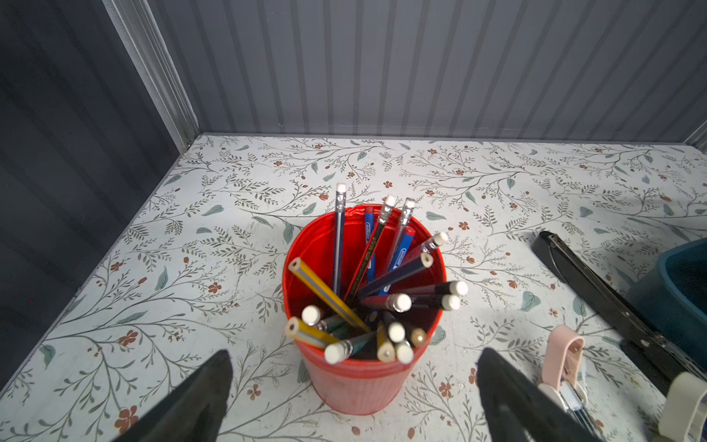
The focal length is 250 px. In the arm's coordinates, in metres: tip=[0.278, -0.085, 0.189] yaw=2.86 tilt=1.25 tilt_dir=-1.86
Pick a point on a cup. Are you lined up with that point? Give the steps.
Cup: pixel (355, 382)
Going straight down, the gripper lands at: (347, 434)
Offset right in the picture ~ 0.003 m
Offset up in the picture ~ 0.007 m
Picture right, in the arm's axes = (cos(yaw), sin(yaw)) = (cos(2.86), sin(2.86)) = (-0.961, 0.278)
Picture up, in the arm's axes = (-sin(yaw), cos(yaw)) = (-0.278, -0.961)
Move = offset right * picture right + offset up * picture up = 0.003 * (-0.961, 0.278) + 0.007 * (-0.278, -0.961) = (-0.005, -0.006) m
Target = tip + move = (0.278, -0.085) + (-0.005, -0.006) = (0.273, -0.091) m
Distance to move = sqrt((-0.005)**2 + (-0.006)**2) = 0.008 m
Lined up (within 0.02 m)? 0.008 < 0.02, so yes
